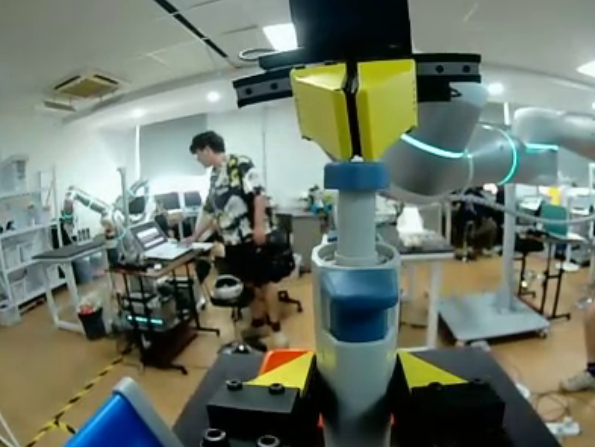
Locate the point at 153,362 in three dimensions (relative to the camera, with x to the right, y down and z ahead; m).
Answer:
(-1.075, 0.974, 2.004)

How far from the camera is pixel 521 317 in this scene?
194.7 centimetres

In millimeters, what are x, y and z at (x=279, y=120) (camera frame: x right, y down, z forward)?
(-343, -1735, 5260)

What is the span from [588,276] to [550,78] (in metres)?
2.710

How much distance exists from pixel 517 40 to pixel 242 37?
9.239 feet

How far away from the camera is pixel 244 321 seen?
267.8 centimetres

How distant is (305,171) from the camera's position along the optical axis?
5279 mm

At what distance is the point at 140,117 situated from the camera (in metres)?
4.978

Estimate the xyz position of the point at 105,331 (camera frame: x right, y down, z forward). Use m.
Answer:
(-1.804, 0.941, 2.451)

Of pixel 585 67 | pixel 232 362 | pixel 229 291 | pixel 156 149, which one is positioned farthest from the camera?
pixel 156 149

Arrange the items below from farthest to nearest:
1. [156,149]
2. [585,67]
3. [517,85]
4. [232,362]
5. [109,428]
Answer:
[156,149]
[517,85]
[585,67]
[232,362]
[109,428]

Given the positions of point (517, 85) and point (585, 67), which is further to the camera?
point (517, 85)

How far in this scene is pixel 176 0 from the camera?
188.5 centimetres

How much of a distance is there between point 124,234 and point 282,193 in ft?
10.885

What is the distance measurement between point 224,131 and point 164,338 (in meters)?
4.016

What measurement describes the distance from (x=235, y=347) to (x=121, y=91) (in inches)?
147.93

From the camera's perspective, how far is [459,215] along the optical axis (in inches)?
171.17

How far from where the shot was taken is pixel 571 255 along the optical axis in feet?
10.458

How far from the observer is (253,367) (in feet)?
2.354

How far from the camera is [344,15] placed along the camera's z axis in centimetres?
14.9

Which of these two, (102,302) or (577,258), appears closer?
(102,302)

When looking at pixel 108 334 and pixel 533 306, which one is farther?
pixel 108 334

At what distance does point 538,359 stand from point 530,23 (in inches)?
112.92
